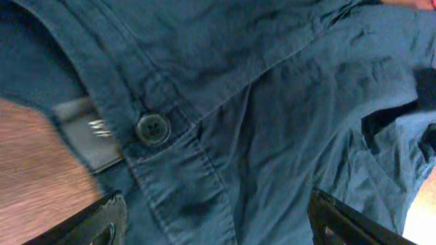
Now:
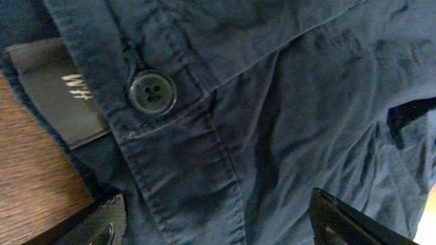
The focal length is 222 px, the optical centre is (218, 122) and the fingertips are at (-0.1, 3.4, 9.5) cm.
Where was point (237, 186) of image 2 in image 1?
[224, 194]
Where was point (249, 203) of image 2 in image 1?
[236, 207]
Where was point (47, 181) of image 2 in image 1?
[81, 198]
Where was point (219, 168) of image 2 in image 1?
[209, 181]
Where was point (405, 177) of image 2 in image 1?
[384, 179]
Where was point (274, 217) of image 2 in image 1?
[257, 218]
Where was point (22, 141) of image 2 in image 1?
[64, 169]
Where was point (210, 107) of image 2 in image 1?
[198, 134]
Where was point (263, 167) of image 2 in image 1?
[246, 177]
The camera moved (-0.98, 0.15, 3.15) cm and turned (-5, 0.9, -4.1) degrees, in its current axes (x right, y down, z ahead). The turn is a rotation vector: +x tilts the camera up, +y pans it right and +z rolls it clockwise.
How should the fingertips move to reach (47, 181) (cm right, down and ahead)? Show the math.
In image 1: (81, 198)
Lens distortion: small
With the camera's turn undone = (81, 198) rotated by (5, -0.9, 4.1) degrees = (75, 168)
Parallax in x = 75 − 47 = 28 px
Pixels from centre = 75 − 218 = -143 px
Depth = (focal length × move right − pixels from centre × move ahead) / parallax = (222 × (-0.98) − (-143) × 3.15) / 28 = (-217.56 − (-450.45)) / 28 = 232.89 / 28 = 8.3 cm
Right of the camera = (x − centre x) × depth / focal length = (47 − 218) × 8.3 / 222 = -6.4 cm
Down from the camera = (y − centre y) × depth / focal length = (181 − 122) × 8.3 / 222 = 2.2 cm
From the fingertips = (right, down, depth) − fingertips = (-6.4, 2.2, 8.3) − (-0.1, 3.4, 9.5) = (-6.3, -1.2, -1.2) cm
Between the fingers? no
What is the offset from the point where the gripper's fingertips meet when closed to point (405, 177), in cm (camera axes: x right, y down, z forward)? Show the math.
In image 1: (384, 179)
Lens distortion: small
With the camera's turn undone = (384, 179) rotated by (5, -0.9, 4.1) degrees = (372, 169)
Parallax in x = 372 − 405 = -33 px
Pixels from centre = 372 − 218 = 154 px
Depth = (focal length × move right − pixels from centre × move ahead) / parallax = (222 × (-0.98) − 154 × 3.15) / (-33) = (-217.56 − 485.1) / (-33) = -702.66 / (-33) = 21.3 cm
Right of the camera ≈ 18.2 cm
Down from the camera ≈ 5.4 cm
From the fingertips = (right, down, depth) − fingertips = (18.2, 5.4, 21.3) − (-0.1, 3.4, 9.5) = (18.3, 2.0, 11.8) cm
Between the fingers? no
